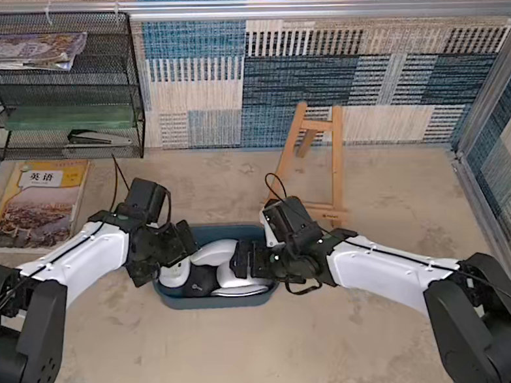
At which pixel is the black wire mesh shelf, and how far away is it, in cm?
(77, 111), 113.2 cm
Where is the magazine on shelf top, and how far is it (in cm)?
(0, 51), 88.4 cm
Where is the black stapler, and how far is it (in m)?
(78, 136), 1.105 m
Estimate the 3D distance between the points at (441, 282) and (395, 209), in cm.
60.3
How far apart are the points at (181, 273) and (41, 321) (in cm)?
49.1
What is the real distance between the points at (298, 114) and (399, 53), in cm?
29.5
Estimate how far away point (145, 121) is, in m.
1.178
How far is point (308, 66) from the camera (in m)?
1.087
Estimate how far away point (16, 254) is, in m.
1.044
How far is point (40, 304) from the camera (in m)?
0.499
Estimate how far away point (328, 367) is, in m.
0.891
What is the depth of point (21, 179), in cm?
116.3
